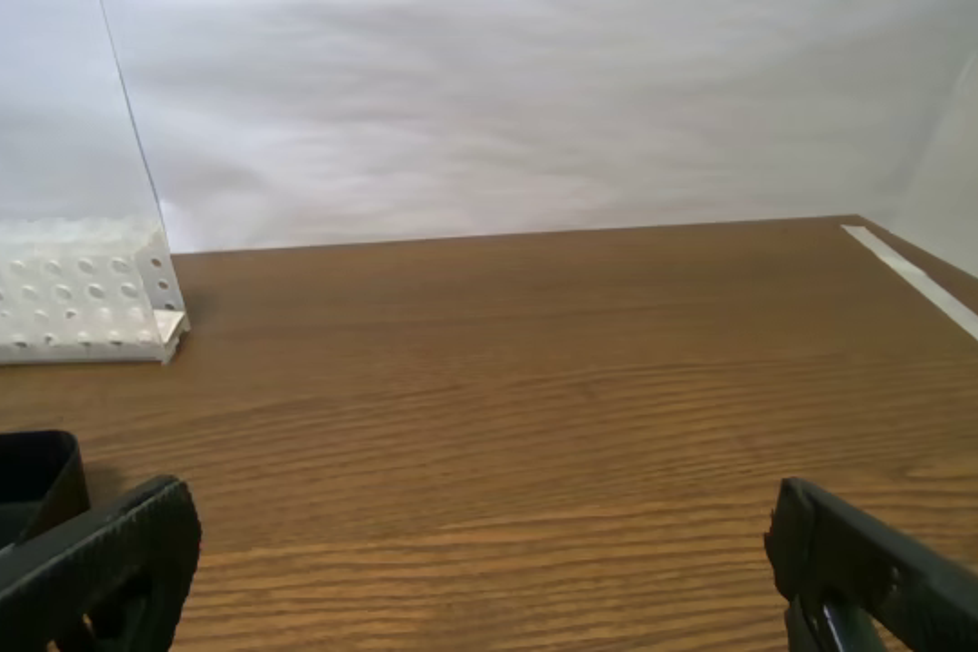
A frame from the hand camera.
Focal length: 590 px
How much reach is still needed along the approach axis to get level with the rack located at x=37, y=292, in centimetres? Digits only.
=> 26.8
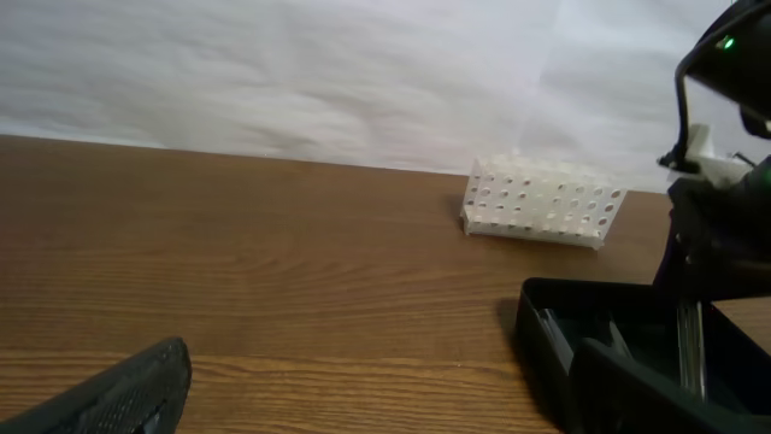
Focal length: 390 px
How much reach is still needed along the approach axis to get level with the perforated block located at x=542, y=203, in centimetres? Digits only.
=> 37.1
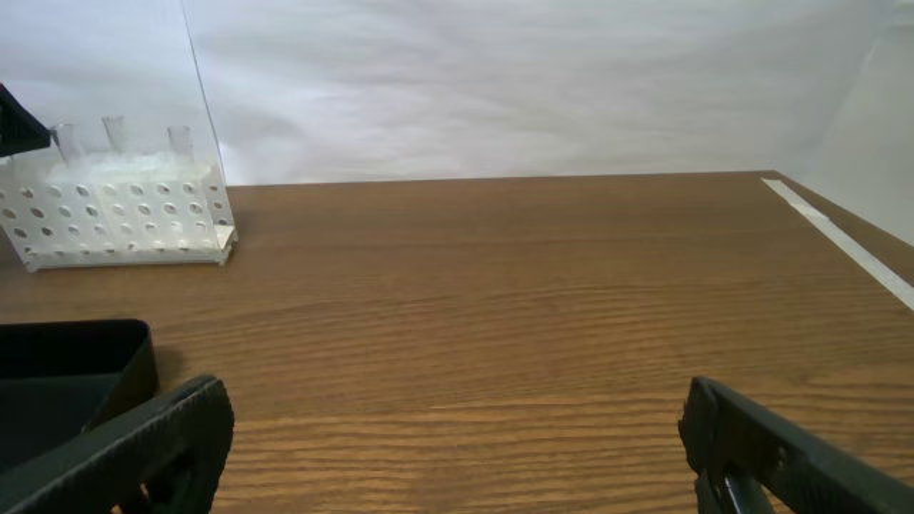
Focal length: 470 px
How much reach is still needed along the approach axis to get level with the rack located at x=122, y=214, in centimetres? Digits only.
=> 28.3
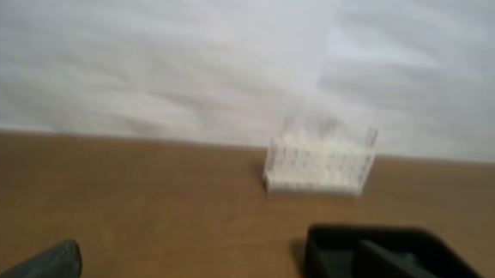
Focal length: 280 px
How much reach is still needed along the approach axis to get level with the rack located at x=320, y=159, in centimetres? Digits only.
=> 35.8
